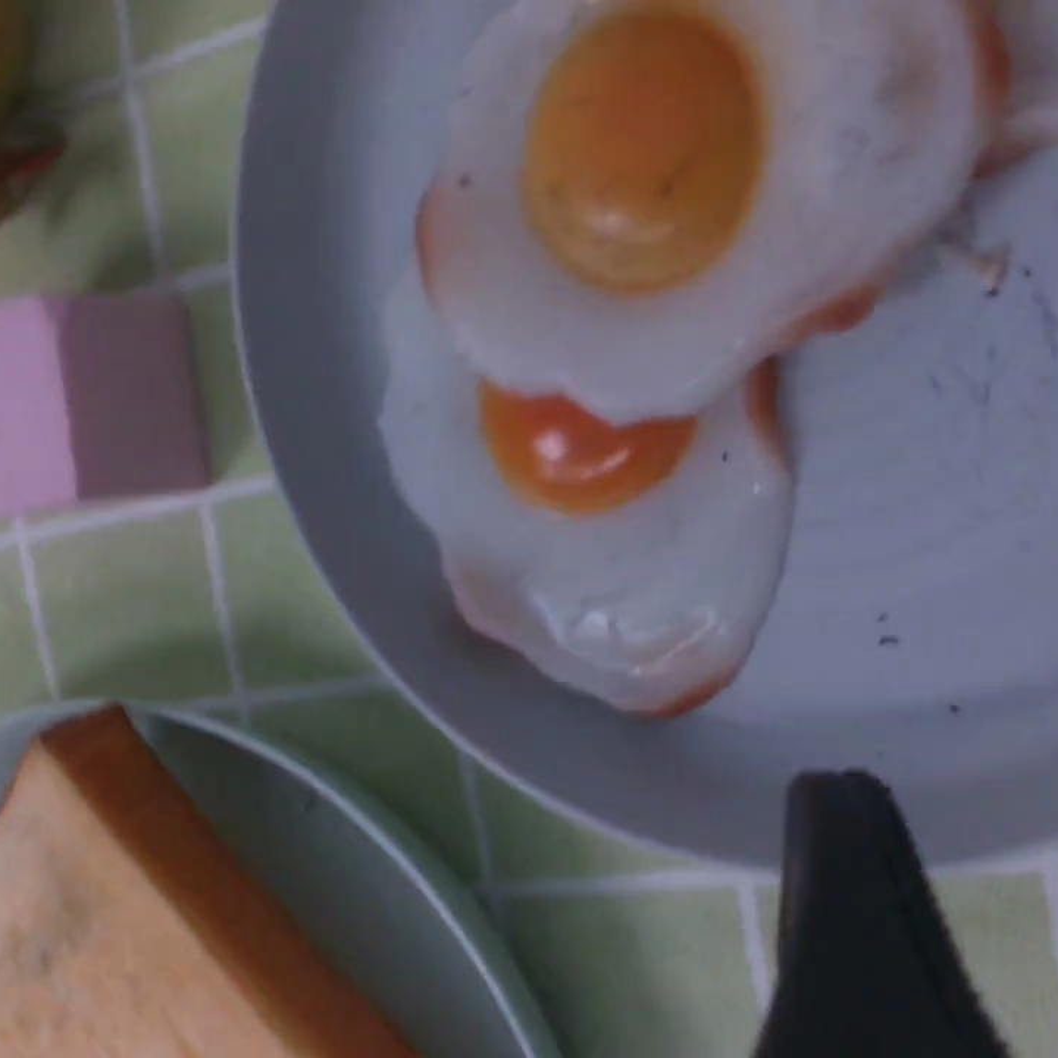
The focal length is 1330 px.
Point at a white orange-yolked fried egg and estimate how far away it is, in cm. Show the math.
Position in the image: (716, 149)
Edges: (419, 212), (947, 212)
Size in pixels = 947 − 419 = 528 px
Real size ≈ 8.5 cm
Distance = focal length × real size ÷ size in pixels = 1330 × 8.5 ÷ 528 = 21.4 cm
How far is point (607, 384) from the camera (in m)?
0.214
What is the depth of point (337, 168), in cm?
24.2
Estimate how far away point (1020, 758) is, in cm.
19.5
